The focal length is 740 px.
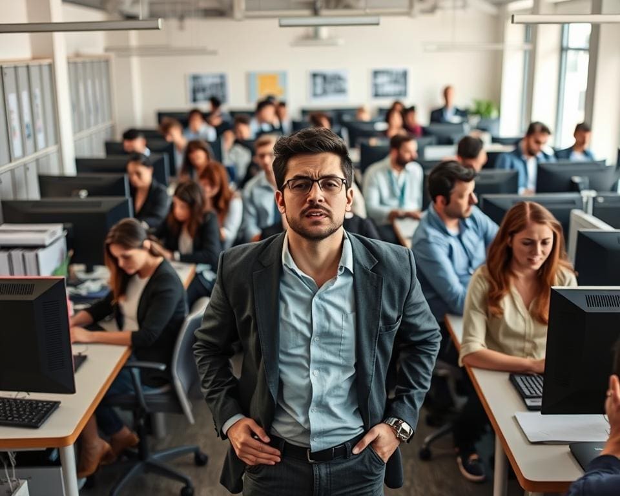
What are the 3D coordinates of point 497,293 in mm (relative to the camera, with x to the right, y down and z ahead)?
(749, 182, 2939)

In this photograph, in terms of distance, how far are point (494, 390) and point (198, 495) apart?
160 centimetres

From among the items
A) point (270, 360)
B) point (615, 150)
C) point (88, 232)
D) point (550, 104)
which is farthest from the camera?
point (550, 104)

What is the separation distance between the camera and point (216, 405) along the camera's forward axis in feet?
6.92

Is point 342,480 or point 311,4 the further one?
point 311,4

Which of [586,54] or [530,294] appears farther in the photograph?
[586,54]

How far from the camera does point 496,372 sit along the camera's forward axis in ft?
9.55

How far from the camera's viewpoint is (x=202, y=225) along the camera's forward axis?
15.6 ft

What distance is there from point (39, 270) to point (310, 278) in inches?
88.8

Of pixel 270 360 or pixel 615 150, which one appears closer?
pixel 270 360

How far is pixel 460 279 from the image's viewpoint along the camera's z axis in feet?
12.6

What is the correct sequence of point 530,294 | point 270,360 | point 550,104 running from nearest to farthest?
point 270,360 < point 530,294 < point 550,104

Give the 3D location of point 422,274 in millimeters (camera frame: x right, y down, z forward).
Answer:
(570, 133, 3742)

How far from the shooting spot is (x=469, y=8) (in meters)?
12.7

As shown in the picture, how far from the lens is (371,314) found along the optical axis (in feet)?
6.59

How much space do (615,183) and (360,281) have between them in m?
3.86

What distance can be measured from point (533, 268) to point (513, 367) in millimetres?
402

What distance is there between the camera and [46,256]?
12.5 ft

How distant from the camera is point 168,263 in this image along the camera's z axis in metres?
3.56

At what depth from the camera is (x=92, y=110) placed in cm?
1018

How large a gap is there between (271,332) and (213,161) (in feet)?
11.4

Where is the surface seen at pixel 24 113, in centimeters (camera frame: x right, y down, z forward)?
(-257, -121, 661)

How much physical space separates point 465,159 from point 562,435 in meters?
3.49
